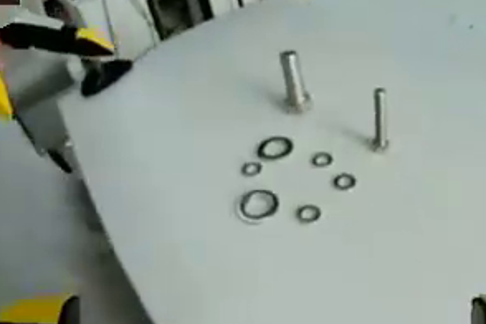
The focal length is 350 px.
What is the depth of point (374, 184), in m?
0.274
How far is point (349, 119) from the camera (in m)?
0.347
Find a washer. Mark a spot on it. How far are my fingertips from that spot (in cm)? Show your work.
Where the fingertips would meet: pixel (269, 310), depth ≈ 12.5 cm
Washer: pixel (258, 205), depth ≈ 28.7 cm
Ahead = object depth − fingertip depth = 28.7 − 12.5 = 16.2 cm
Right of the fingertips ≈ -0.4 cm
Down from the fingertips ≈ -1.5 cm
Distance = √(ahead² + right² + down²) = √(16.2² + (-0.4)² + (-1.5)²) = 16.3 cm
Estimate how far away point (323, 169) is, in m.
0.302
